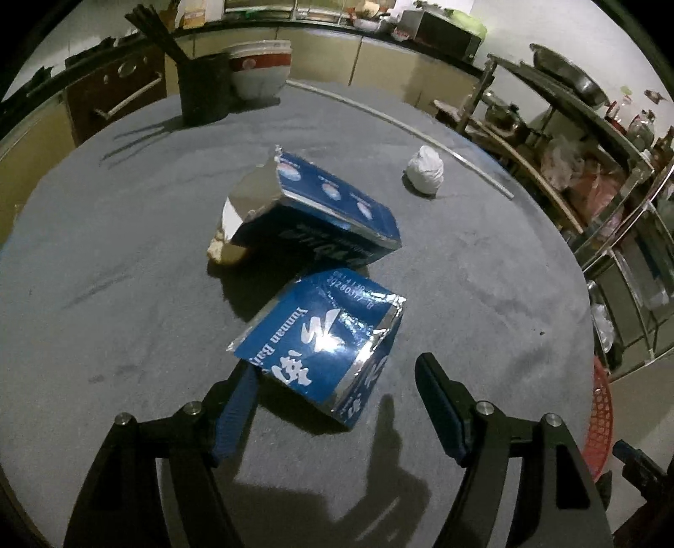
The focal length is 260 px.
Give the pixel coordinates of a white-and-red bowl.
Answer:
(260, 70)

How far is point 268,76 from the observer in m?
0.278

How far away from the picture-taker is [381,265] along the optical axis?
197 millimetres

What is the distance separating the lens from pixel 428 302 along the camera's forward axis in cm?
18.7

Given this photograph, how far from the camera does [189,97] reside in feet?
0.783

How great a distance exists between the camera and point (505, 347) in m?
0.180

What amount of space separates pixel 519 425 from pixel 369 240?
0.108 m

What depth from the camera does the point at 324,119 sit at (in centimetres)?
33.0

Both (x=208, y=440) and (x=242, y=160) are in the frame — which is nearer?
(x=208, y=440)

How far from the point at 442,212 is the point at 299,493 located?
27.7 centimetres

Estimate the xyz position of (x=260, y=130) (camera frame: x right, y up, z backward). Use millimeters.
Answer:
(-98, 204, -278)

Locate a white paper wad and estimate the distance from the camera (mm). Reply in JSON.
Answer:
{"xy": [426, 171], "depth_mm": 242}

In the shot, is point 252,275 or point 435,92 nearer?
point 252,275

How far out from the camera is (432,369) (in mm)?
100

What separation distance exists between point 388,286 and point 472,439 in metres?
0.134

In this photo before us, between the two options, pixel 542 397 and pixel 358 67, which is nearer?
pixel 542 397

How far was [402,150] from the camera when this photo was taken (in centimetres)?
31.7

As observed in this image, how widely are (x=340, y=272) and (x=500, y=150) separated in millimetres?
1129

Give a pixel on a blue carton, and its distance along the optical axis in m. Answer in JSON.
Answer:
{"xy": [324, 346], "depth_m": 0.114}

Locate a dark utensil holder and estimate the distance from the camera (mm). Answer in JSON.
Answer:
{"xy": [205, 91], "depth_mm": 240}

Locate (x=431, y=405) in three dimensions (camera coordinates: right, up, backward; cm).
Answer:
(3.9, -4.7, -9.2)
